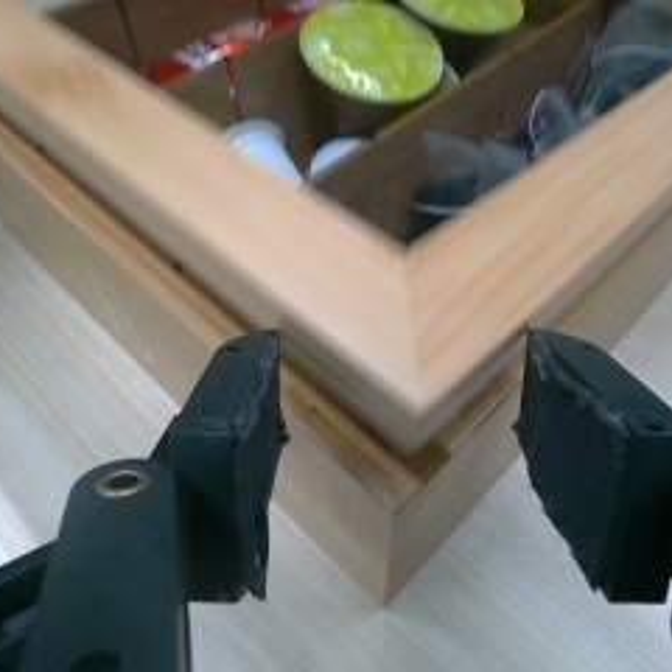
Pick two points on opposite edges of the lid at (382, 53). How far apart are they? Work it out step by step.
True size ≈ 5.2 cm
Edges: (303, 53), (441, 53)
Size in pixels = 441 − 303 = 138 px
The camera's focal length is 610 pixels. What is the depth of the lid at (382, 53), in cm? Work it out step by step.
Depth = focal length × true size / size in pixels = 610 × 5.2 / 138 = 23.0 cm
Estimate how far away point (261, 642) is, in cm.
16.5
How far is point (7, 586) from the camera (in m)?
0.06
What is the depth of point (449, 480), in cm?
13.1
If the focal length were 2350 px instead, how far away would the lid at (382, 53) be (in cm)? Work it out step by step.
Depth = focal length × true size / size in pixels = 2350 × 5.2 / 138 = 88.6 cm
